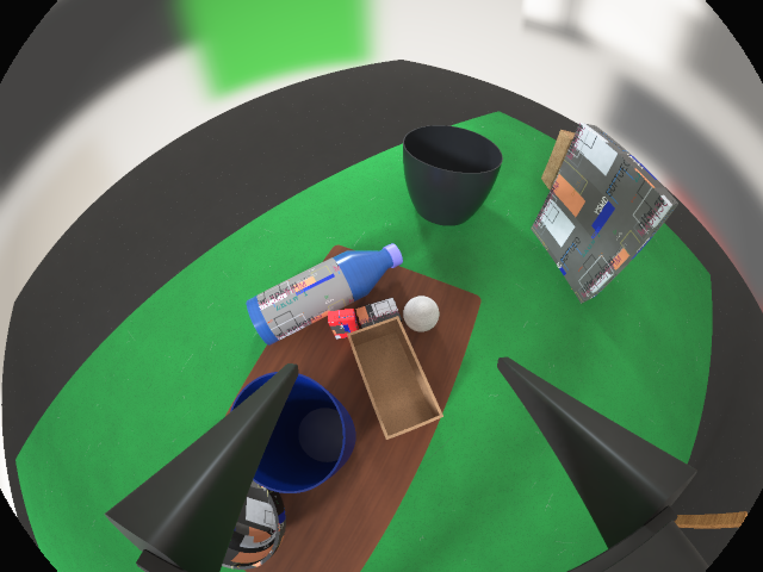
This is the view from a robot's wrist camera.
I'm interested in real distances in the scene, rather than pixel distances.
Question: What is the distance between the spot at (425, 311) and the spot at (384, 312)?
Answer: 5.8cm

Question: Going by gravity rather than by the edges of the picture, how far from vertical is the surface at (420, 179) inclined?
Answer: 4°

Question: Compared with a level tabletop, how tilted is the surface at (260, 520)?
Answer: 0°

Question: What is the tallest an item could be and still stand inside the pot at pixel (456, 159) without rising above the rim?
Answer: 11.8cm

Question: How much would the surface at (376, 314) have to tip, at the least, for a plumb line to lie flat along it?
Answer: 90°

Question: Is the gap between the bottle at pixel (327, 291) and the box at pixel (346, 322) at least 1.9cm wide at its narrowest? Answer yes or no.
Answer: no

